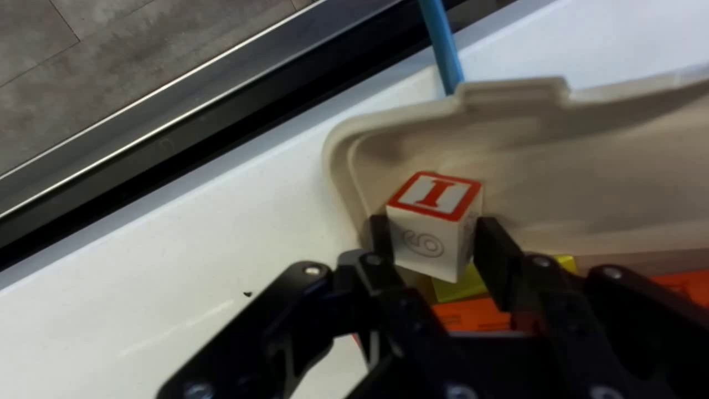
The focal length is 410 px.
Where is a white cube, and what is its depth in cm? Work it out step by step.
Position in the image: (434, 206)
Edge pixels: (418, 272), (442, 175)
Size in pixels = sqrt((442 - 418)**2 + (272 - 175)**2) = 100 px
True size ~ 4.1 cm
Depth = focal length * true size / size in pixels = 410 * 4.1 / 100 = 16.8 cm
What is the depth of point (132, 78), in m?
0.95
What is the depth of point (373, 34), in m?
0.21
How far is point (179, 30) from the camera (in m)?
0.92
